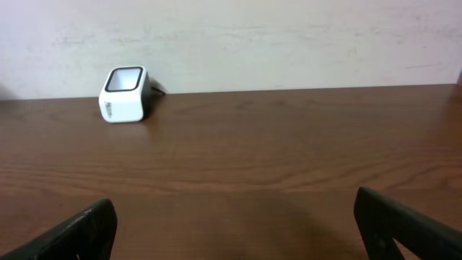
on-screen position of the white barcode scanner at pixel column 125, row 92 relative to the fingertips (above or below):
Above
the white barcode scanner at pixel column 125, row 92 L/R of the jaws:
Left
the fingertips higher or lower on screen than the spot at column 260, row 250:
Higher
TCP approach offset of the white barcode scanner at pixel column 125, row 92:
38.7 centimeters
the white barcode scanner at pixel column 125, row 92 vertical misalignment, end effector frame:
Down by 5.8 centimeters
